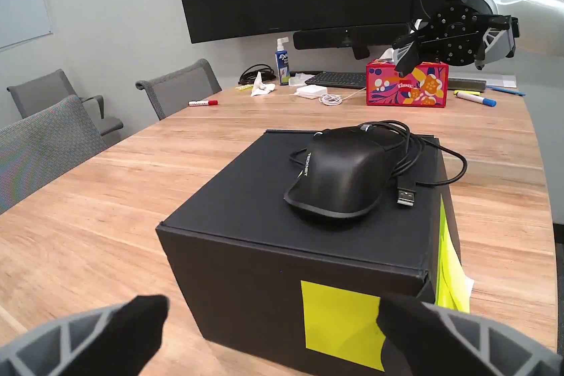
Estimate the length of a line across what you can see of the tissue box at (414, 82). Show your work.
Actual size ≈ 22.1 cm
Edges: (366, 81), (447, 84)
Size in pixels = √((447 − 366)² + (84 − 81)²) = 81 px
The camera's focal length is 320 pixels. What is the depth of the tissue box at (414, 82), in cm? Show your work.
Depth = focal length × actual size / size in pixels = 320 × 22.1 / 81 = 87.3 cm
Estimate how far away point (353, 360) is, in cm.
26.3
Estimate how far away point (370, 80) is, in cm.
92.7
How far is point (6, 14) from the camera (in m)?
1.823
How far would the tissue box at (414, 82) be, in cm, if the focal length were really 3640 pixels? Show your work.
Depth = focal length × actual size / size in pixels = 3640 × 22.1 / 81 = 993.1 cm
